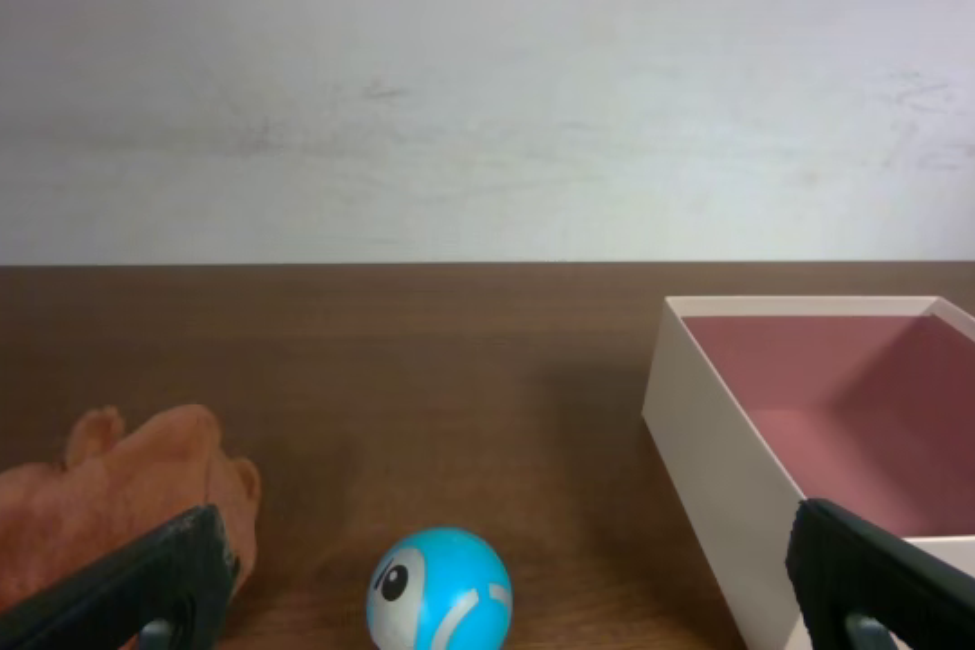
What distance along the pointing axis separates the jaws from the blue ball? I need it in cm. Format: JSON

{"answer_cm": 7.8}

Give the lateral move that would center the gripper on the brown plush. I need it in cm. Format: JSON Positive means right.

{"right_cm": -17.7}

Could you work out how far sideways the hand must move to line up with the blue ball? I need it in cm. Format: JSON Positive means right.

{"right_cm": -2.8}

Tell me how much farther the gripper must advance to line up with the brown plush. I need it in cm. Format: JSON

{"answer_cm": 9.6}

Seen from my wrist camera, is the blue ball above or below my line, and how far? I need it in cm. Format: JSON Use signs: + is down.

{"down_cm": 11.5}

